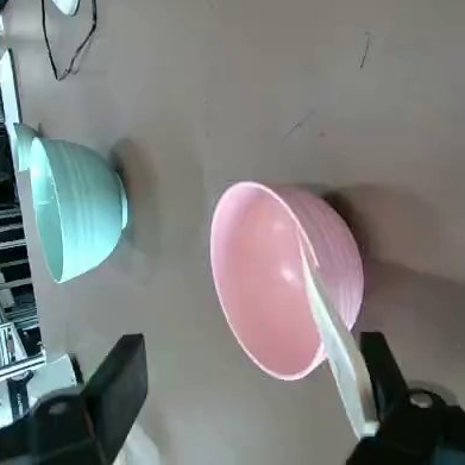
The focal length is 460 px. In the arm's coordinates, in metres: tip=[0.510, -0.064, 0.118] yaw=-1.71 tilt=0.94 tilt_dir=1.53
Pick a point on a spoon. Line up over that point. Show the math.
Spoon: at (333, 351)
Where the gripper would land: (340, 310)
Offset right in the image: about 0.007 m
Offset up in the image: about -0.011 m
Image right, in the arm's axes = (cos(yaw), sin(yaw)) = (cos(-1.71), sin(-1.71)) = (-0.139, -0.990)
Image up, in the arm's axes = (-sin(yaw), cos(yaw)) = (0.990, -0.139)
Move = offset right * image right + offset up * image up = 0.007 * (-0.139, -0.990) + (-0.011) * (0.990, -0.139) = (-0.012, -0.005) m
New position = tip + move = (0.510, -0.064) + (-0.012, -0.005) = (0.498, -0.069) m
Distance to move = sqrt((-0.012)^2 + (-0.005)^2) = 0.013 m
Lined up before the move (within 0.02 m)? 0.013 < 0.02, so yes
